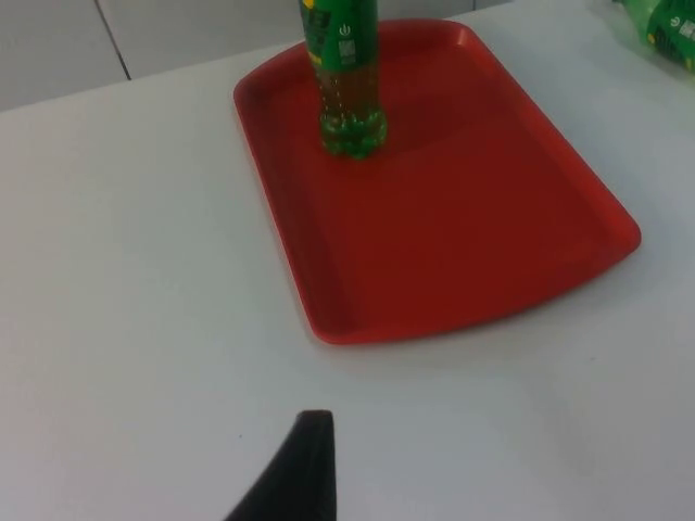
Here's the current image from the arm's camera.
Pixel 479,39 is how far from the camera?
Estimated at 67.1 centimeters.
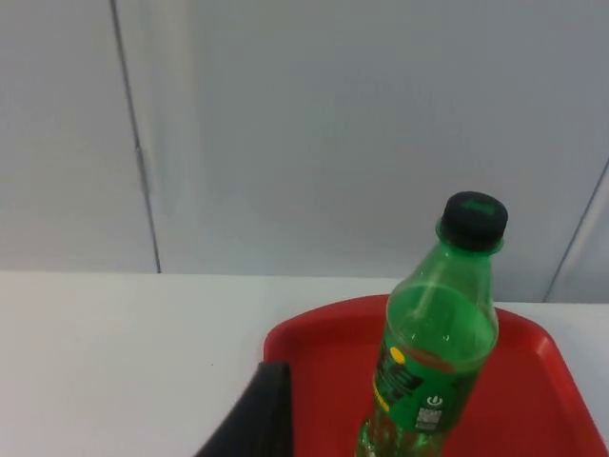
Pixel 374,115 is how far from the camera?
Estimated at 45.0 centimeters.
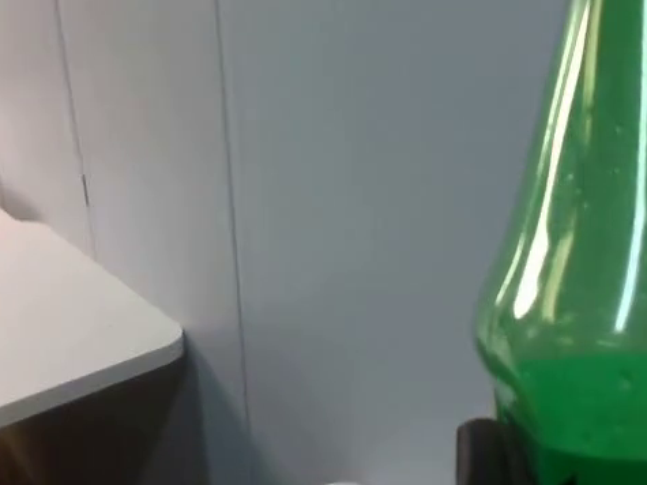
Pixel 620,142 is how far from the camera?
Estimated at 9.4 centimeters.
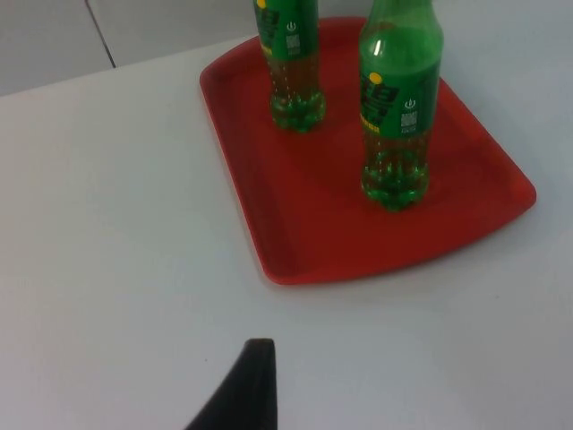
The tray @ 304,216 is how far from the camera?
Estimated at 52.1 centimeters.
